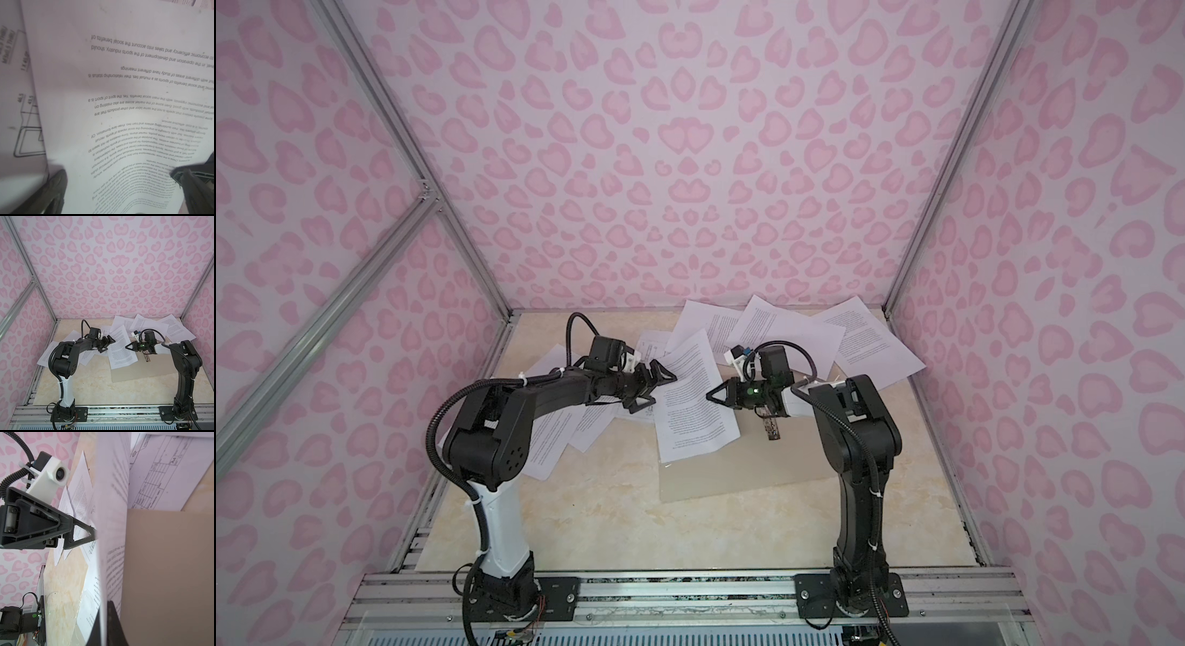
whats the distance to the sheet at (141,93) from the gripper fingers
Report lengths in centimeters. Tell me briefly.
7.9 cm away.

